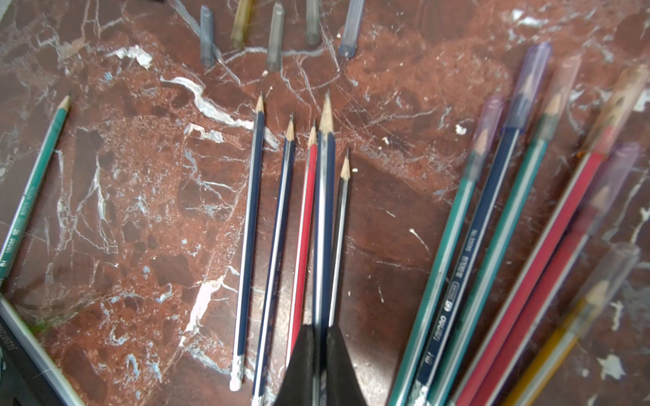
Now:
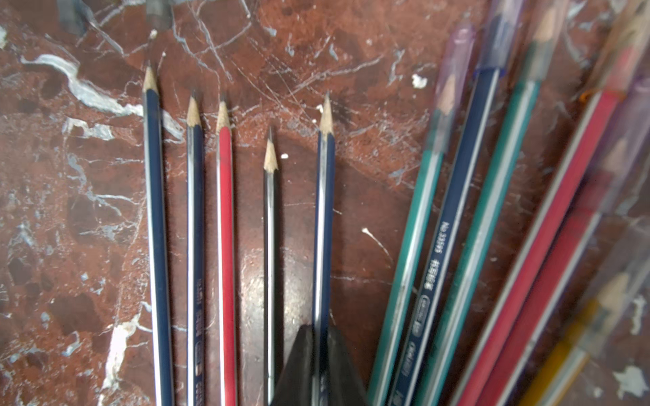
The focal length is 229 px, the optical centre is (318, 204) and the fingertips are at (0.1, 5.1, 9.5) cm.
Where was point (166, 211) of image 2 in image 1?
[259, 199]
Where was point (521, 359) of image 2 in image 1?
[525, 339]
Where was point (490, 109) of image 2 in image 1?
[511, 155]
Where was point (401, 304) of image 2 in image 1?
[437, 286]
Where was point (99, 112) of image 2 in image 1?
[215, 122]
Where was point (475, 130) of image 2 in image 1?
[500, 168]
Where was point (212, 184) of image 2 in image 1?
[296, 184]
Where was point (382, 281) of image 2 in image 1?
[422, 269]
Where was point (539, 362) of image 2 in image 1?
[540, 344]
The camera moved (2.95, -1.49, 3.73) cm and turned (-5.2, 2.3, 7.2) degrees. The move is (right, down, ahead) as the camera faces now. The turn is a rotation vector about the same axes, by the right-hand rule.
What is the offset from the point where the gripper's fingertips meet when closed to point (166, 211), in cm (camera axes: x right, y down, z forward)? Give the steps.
In image 1: (259, 199)
Lens distortion: small
Corrected for the turn = (259, 199) rotated by (5.2, -2.3, -7.2) degrees = (247, 186)
Shift in x = 247 - 166 = 81 px
Pixels from centre = 247 - 318 = -71 px
Depth = (focal length × move right - pixels from centre × move ahead) / shift = (229 × 2.95 - (-71) × 3.73) / 81 = (675.55 - (-264.83)) / 81 = 940.38 / 81 = 11.6 cm
Right of the camera = (x - centre x) × depth / focal length = (166 - 318) × 11.6 / 229 = -7.7 cm
Down from the camera = (y - centre y) × depth / focal length = (211 - 204) × 11.6 / 229 = 0.4 cm
From the fingertips = (right, down, depth) - fingertips = (-7.7, 0.4, 11.6) - (0.1, 5.1, 9.5) = (-7.8, -4.7, 2.1) cm
Between the fingers? no
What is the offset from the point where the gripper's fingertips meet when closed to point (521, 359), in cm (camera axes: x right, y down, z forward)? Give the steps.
In image 1: (525, 339)
Lens distortion: small
Corrected for the turn = (525, 339) rotated by (5.2, -2.3, -7.2) degrees = (514, 284)
Shift in y = 284 - 359 = -75 px
Pixels from centre = 284 - 204 = 80 px
Depth = (focal length × move down - pixels from centre × move ahead) / shift = (229 × (-1.49) - 80 × 3.73) / (-75) = (-341.21 - 298.4) / (-75) = -639.61 / (-75) = 8.5 cm
Right of the camera ≈ 7.6 cm
Down from the camera ≈ 5.4 cm
From the fingertips = (right, down, depth) - fingertips = (7.6, 5.4, 8.5) - (0.1, 5.1, 9.5) = (7.5, 0.3, -1.0) cm
Between the fingers? no
